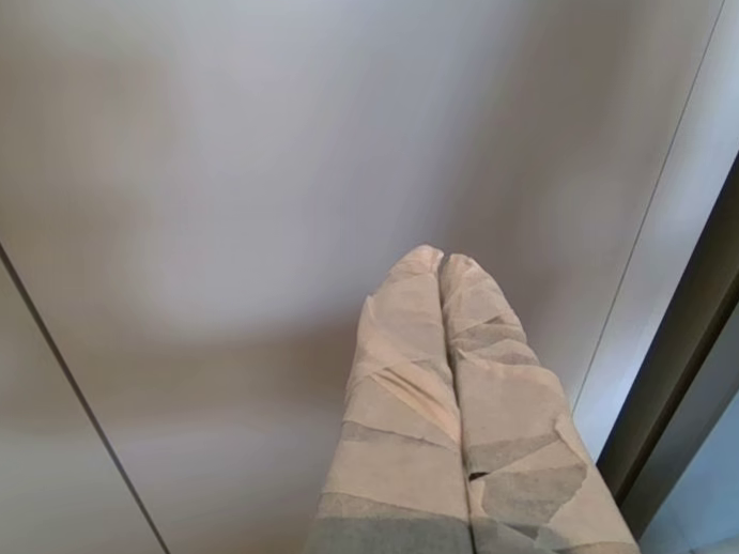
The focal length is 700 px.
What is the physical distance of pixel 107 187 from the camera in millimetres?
404

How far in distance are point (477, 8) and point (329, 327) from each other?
259 millimetres

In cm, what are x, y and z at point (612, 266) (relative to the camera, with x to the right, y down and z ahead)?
(20.9, -0.8, 60.4)

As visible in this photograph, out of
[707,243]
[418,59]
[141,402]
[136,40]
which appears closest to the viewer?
[136,40]

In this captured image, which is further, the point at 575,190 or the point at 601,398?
the point at 601,398

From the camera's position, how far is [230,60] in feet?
1.228

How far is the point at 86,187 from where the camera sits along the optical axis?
0.400m

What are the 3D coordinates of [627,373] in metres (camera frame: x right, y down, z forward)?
(0.277, 0.105, 0.748)

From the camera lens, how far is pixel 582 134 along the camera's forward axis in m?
0.485

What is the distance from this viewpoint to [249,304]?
1.655ft

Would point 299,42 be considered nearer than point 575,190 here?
Yes

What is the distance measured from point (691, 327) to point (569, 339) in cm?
13.9

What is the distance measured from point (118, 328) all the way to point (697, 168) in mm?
451

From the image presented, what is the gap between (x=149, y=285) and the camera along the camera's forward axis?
18.23 inches

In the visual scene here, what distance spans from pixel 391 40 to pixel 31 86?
0.616 ft

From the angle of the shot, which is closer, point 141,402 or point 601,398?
point 141,402

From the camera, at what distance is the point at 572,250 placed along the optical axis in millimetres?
571

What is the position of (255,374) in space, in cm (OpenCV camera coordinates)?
(-9.3, 7.9, 56.1)

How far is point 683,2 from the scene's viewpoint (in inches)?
17.06

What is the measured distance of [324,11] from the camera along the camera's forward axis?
0.371 meters

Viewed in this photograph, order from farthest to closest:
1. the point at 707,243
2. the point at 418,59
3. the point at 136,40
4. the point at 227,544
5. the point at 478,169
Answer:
the point at 227,544, the point at 707,243, the point at 478,169, the point at 418,59, the point at 136,40

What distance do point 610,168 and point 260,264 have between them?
0.264 m

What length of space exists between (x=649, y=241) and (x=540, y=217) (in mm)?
125
